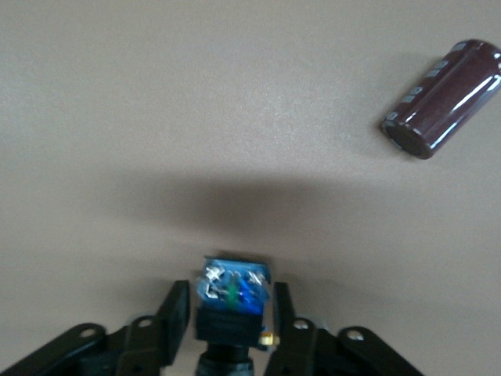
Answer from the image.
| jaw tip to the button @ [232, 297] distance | 0.8 cm |
